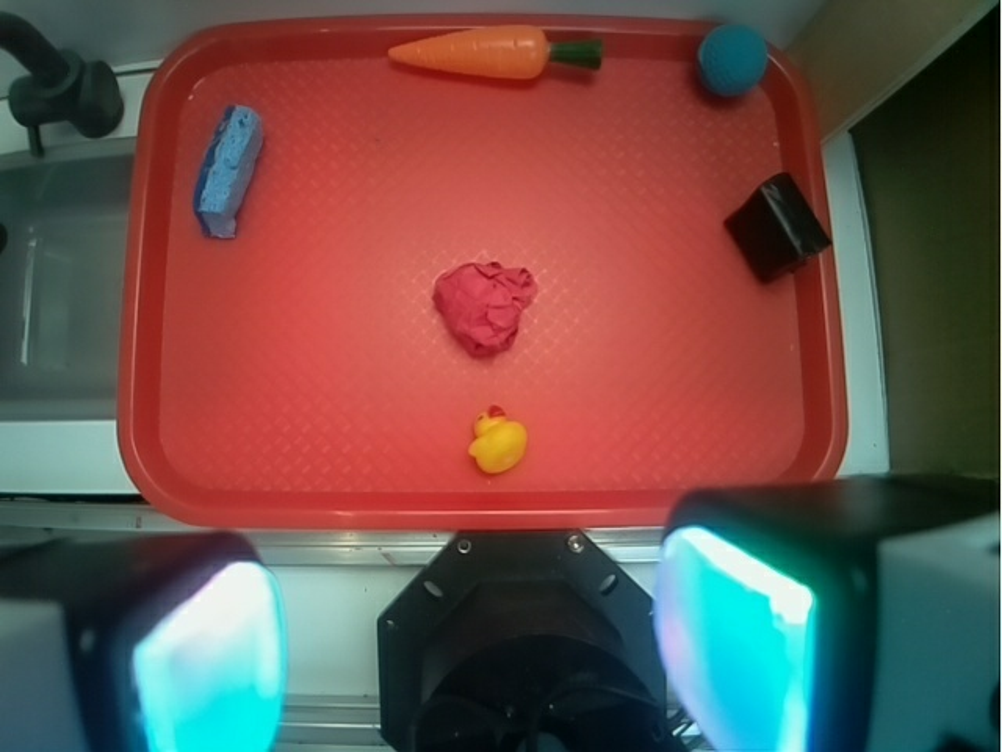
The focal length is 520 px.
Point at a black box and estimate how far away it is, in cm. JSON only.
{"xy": [777, 229], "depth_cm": 26.7}
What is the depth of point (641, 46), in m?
0.312
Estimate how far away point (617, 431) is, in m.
0.300
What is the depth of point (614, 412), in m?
0.301
